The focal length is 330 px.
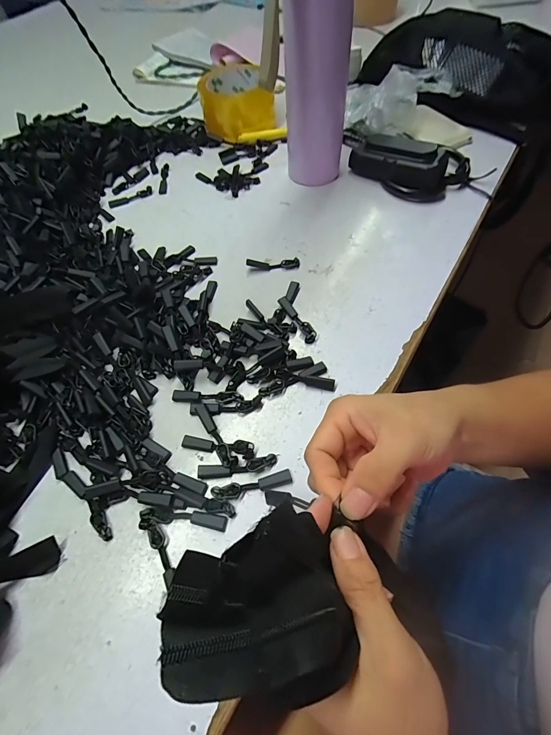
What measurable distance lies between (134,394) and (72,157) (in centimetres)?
31.9

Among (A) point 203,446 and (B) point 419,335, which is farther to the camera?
(B) point 419,335

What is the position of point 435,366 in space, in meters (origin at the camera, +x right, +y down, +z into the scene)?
(0.313, -0.002, 0.655)

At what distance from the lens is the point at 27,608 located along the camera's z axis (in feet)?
0.691

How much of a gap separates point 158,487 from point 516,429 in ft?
0.835

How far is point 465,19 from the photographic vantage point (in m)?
0.457

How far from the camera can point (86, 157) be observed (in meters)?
0.411

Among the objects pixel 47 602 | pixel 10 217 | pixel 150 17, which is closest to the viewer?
pixel 47 602

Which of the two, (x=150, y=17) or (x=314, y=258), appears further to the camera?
(x=150, y=17)

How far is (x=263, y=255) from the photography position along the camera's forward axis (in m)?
0.353

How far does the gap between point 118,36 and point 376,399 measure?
1.080 metres

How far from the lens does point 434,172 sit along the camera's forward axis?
0.364 metres

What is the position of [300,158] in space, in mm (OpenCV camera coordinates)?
(31, -253, 403)

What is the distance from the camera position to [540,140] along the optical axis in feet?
1.486

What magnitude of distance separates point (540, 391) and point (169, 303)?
1.007 feet

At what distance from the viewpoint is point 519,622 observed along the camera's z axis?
9.47 inches

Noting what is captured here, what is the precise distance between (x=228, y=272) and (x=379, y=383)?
7.50 inches

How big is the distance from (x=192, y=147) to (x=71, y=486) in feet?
1.492

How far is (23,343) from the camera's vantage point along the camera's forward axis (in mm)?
295

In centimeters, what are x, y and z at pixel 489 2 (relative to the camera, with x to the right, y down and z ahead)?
(43.2, -73.6, 67.4)

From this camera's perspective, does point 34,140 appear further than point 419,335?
Yes

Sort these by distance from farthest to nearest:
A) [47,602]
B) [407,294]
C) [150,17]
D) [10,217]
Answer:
[150,17] > [10,217] > [407,294] > [47,602]

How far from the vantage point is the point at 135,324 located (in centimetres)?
29.1
